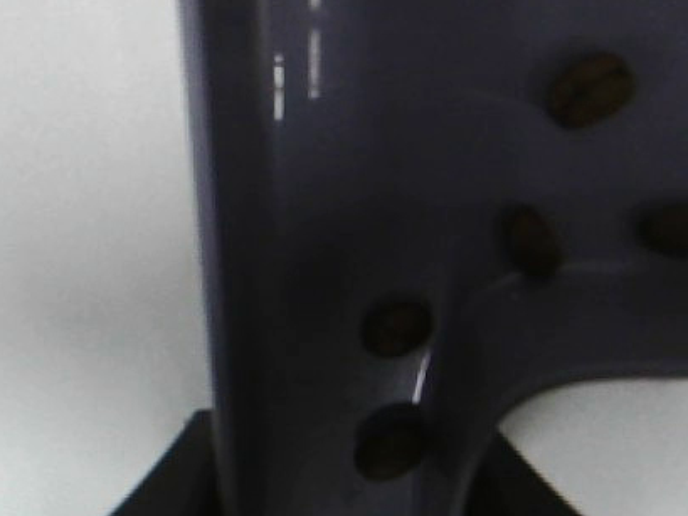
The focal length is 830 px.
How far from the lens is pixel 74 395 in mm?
115

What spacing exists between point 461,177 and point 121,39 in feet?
0.14

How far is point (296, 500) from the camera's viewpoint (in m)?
0.12

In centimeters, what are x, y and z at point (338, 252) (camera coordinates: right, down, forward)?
(-0.1, -0.1, 10.5)

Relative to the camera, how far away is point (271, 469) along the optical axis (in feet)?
0.38

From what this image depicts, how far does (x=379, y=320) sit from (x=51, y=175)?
0.146ft

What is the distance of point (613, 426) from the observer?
0.364 ft

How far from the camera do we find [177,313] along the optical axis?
10.9 cm

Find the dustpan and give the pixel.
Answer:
[308,138]

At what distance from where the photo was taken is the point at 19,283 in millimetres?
110

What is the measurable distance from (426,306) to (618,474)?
0.04 meters

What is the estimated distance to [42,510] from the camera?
124 millimetres

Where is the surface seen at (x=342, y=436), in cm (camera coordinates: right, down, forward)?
(0.0, 2.5, 11.4)

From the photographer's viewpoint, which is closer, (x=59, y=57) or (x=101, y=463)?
(x=59, y=57)

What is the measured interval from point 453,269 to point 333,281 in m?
0.01

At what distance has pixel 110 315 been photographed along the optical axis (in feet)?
0.36
